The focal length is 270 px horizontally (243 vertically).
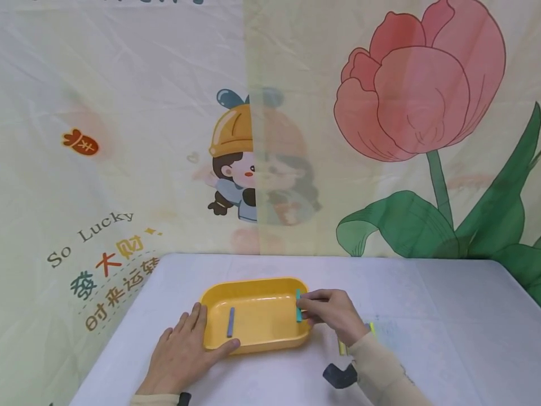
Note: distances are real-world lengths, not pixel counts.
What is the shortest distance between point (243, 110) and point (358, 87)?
0.726 feet

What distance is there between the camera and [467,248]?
0.71 m

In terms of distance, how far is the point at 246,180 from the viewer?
63.3 centimetres

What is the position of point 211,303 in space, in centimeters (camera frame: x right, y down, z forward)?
(-13.4, 25.6, 62.5)

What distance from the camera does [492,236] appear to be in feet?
2.22

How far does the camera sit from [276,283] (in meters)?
0.62

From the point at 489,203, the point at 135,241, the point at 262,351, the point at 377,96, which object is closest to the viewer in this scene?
the point at 377,96

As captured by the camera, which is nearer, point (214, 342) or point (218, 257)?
point (214, 342)

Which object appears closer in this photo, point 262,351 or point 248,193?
point 262,351

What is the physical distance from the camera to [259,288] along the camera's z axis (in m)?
0.61

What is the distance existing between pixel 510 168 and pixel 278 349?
65.3 centimetres

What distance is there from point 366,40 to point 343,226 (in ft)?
1.50

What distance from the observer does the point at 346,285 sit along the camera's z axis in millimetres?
684

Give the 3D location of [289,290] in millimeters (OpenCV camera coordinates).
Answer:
(44, 223, 610)

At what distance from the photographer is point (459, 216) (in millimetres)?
628

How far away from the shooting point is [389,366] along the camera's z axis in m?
0.37

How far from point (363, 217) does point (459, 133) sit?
11.54 inches

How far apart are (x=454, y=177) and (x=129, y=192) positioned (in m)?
0.75

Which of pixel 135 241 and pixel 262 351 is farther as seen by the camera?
pixel 135 241

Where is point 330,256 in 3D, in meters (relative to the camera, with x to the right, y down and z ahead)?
(0.181, 0.179, 0.784)

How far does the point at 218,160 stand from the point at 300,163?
0.19 meters

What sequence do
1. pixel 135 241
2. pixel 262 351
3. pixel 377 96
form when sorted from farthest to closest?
pixel 135 241 > pixel 262 351 > pixel 377 96

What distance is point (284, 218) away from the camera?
68.7 cm
